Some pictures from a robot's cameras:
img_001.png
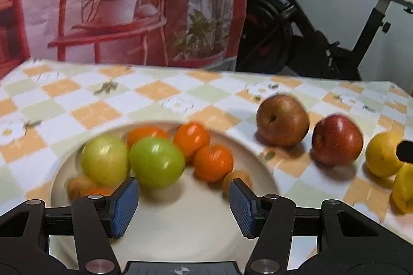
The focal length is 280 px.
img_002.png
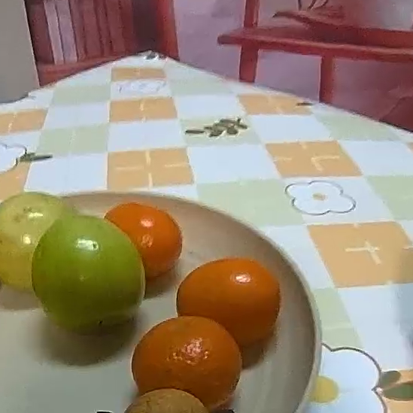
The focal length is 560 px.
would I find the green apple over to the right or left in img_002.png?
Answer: left
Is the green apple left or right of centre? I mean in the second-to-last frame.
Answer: left
